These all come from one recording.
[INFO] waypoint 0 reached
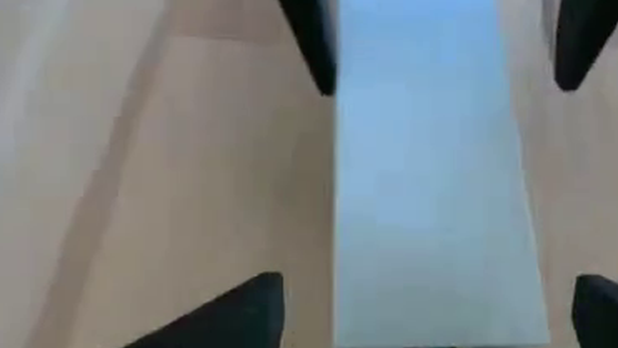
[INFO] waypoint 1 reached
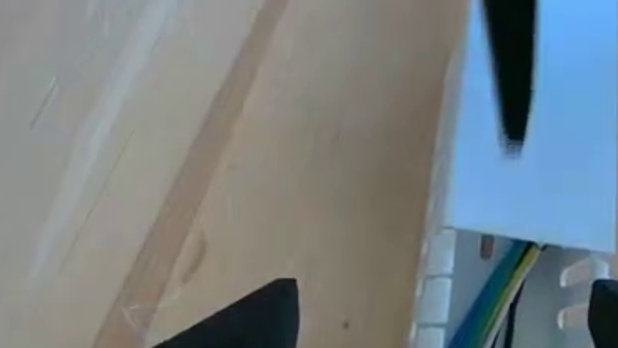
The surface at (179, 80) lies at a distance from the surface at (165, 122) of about 0.019 m.
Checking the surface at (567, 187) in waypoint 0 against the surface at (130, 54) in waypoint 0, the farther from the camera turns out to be the surface at (130, 54) in waypoint 0.
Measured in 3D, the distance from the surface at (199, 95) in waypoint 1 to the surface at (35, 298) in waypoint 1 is 0.094 m.
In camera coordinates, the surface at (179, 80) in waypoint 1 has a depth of 0.227 m.
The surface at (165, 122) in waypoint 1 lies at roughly 0.221 m from the camera.
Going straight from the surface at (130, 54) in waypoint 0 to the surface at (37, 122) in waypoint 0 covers 0.042 m.
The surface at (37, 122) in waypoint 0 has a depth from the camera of 0.213 m.
